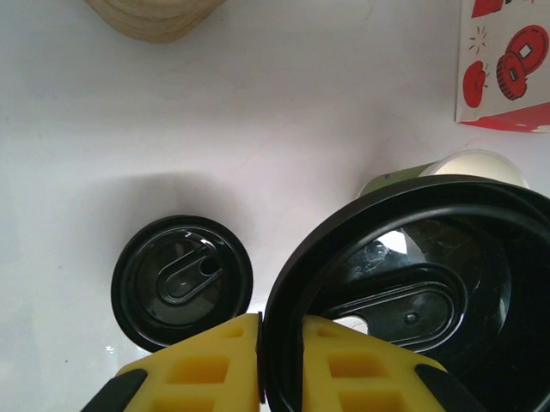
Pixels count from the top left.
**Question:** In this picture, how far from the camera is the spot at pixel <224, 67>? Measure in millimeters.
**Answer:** About 270 millimeters.

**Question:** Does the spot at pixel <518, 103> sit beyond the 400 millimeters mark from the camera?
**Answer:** No.

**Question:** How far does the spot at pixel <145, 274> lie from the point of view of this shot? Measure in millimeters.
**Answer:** About 220 millimeters.

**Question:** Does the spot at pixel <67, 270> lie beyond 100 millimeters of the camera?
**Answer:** Yes.

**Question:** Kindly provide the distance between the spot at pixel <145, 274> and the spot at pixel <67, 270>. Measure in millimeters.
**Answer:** About 77 millimeters.

